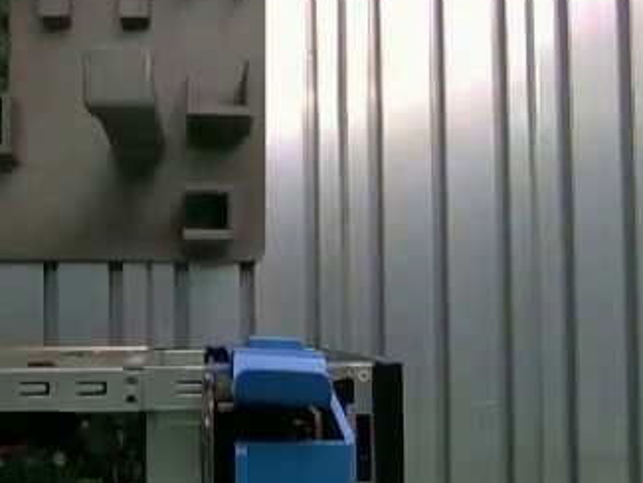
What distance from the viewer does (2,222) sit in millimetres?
447

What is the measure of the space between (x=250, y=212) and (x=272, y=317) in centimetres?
6.5

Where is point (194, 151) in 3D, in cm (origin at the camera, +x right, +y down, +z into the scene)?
(-7.7, -5.4, 47.1)

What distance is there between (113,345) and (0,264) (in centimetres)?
8.4

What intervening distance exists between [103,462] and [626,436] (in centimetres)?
32.0

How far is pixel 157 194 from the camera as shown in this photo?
465 mm

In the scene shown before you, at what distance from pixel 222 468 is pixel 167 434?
18.3 centimetres

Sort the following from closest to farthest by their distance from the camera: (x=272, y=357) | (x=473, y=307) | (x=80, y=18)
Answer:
(x=272, y=357) < (x=80, y=18) < (x=473, y=307)

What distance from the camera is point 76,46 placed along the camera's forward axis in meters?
0.463

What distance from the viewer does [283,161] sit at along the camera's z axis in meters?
0.486

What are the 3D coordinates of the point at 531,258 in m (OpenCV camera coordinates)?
(0.128, 0.011, 0.505)

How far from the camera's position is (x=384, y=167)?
0.495m

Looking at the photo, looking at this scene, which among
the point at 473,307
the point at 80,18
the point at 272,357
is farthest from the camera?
the point at 473,307

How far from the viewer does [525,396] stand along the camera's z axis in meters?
0.496

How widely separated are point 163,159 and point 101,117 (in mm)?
125

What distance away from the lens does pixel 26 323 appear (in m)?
0.449

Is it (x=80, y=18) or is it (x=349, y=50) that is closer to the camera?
(x=80, y=18)

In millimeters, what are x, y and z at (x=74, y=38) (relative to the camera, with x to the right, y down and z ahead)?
(-149, -122, 463)

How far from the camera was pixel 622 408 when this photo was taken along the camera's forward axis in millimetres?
504

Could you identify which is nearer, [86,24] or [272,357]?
[272,357]

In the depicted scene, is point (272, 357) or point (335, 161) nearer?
point (272, 357)

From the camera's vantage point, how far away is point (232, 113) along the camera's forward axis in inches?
17.20

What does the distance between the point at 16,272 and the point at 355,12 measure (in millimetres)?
262
